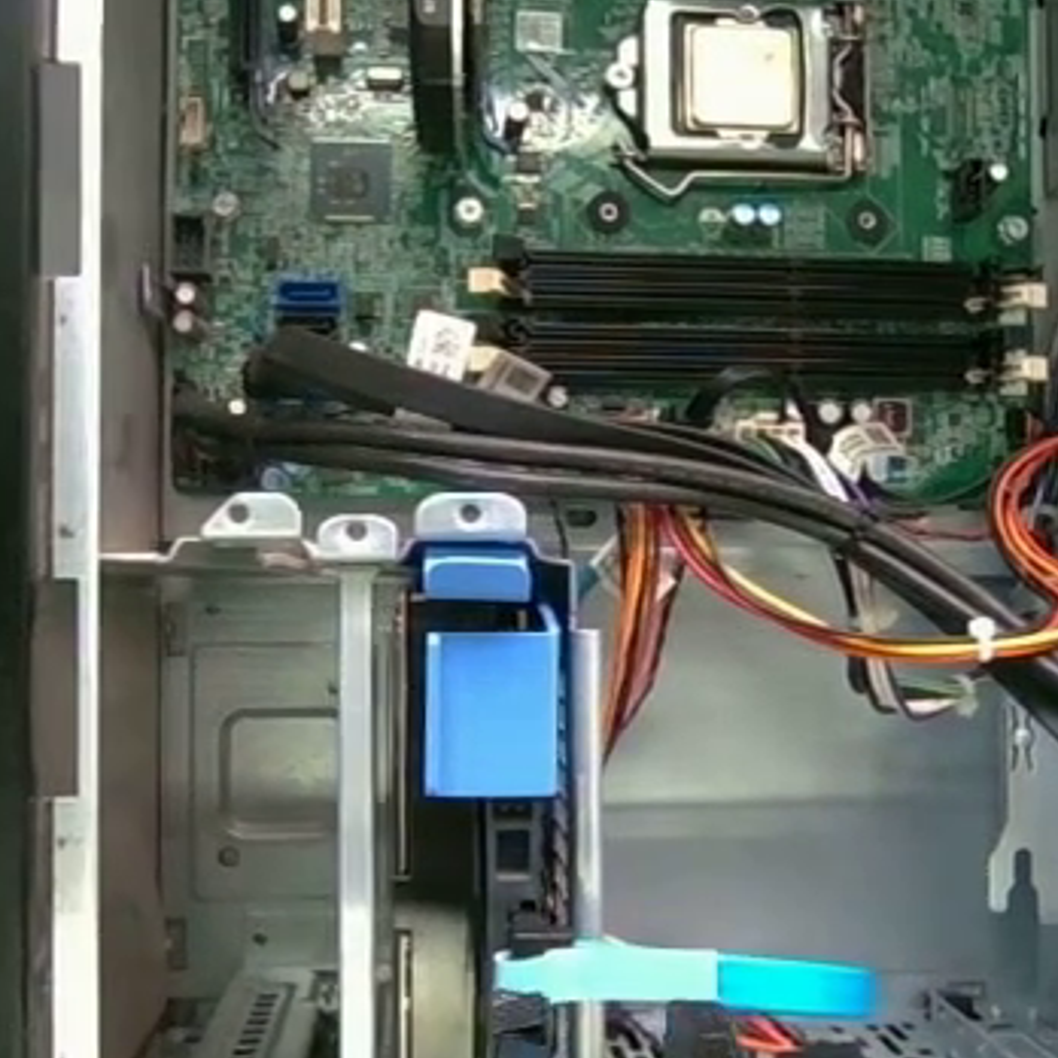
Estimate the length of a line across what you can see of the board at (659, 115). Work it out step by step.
True size ≈ 24.3 cm
Endpoints: (177, 115), (1029, 115)
Size in pixels = 1029 - 177 = 852 px
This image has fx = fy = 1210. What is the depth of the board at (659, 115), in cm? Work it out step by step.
Distance = focal length · true size / size in pixels = 1210 · 24.3 / 852 = 34.5 cm
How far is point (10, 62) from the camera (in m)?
0.169
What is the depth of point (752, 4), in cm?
33.8
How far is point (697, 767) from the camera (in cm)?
35.3
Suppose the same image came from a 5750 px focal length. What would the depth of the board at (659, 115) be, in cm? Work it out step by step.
Distance = focal length · true size / size in pixels = 5750 · 24.3 / 852 = 164.0 cm
